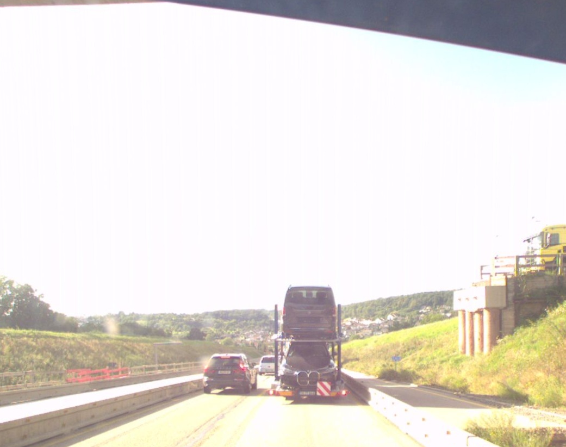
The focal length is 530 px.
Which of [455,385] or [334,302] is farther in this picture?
[455,385]

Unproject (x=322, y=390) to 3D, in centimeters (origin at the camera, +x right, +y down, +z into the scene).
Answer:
(121, 503, 1564)

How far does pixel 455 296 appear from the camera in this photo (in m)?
35.4

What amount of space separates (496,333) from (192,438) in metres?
24.1

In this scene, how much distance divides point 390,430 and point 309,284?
7872mm

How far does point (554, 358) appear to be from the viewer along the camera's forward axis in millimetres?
16861

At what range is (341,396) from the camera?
15747mm

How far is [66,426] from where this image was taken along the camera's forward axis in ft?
33.0

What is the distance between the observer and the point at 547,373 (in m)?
16.6

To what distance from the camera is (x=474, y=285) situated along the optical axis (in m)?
33.6

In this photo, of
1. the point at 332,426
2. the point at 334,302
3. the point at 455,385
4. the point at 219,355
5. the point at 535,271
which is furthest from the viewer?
the point at 535,271

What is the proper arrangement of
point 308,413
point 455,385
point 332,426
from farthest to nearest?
point 455,385 → point 308,413 → point 332,426

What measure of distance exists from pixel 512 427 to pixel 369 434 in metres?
2.62

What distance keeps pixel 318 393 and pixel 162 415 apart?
16.7 feet

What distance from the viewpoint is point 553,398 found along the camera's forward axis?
1347 cm

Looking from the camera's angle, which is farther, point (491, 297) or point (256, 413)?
point (491, 297)

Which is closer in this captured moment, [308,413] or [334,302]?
[308,413]

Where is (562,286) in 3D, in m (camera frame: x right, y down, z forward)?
(15.67, 3.46, 29.26)

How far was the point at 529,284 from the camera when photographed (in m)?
29.4

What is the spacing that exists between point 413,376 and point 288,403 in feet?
43.4

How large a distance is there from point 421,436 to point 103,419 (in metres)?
7.56

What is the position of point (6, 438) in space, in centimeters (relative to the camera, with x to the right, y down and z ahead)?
(-450, 340, 808)

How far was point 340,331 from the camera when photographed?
1951cm
